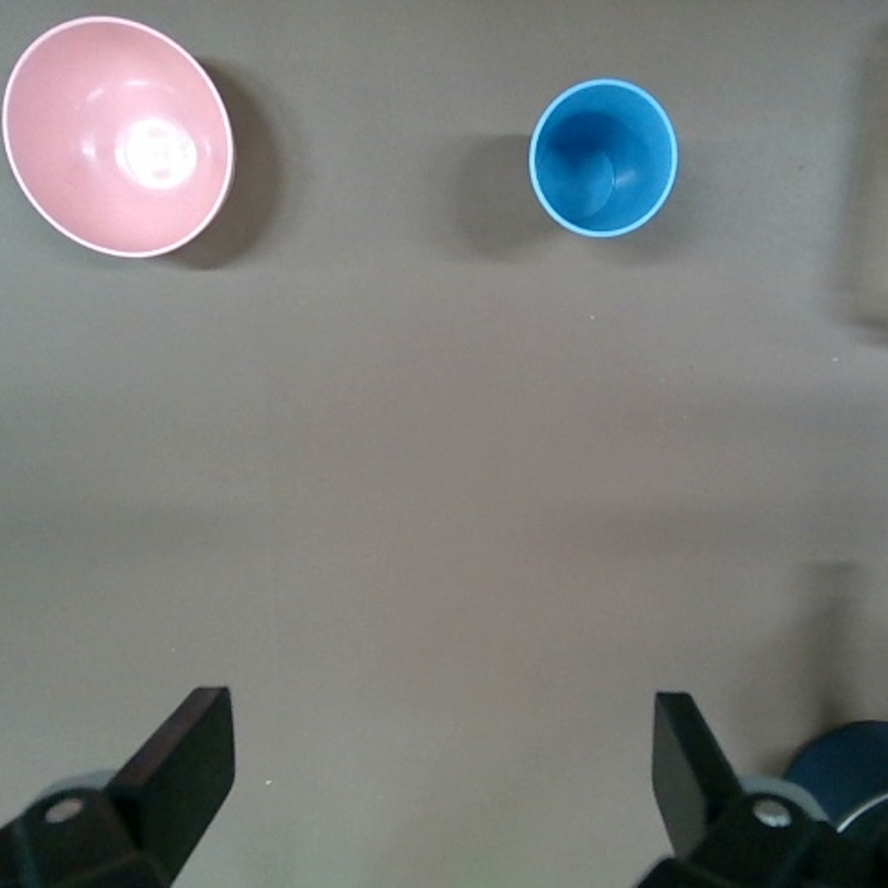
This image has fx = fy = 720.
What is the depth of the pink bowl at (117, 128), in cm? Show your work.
Real size ≈ 13.6 cm
Edges: (41, 213), (194, 60)
Size in pixels = sqrt((194 - 41)^2 + (213 - 60)^2) = 216 px
Depth = focal length * real size / size in pixels = 720 * 13.6 / 216 = 45.3 cm
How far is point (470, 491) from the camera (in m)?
0.556
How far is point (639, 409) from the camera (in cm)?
54.6
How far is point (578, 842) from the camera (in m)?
0.649
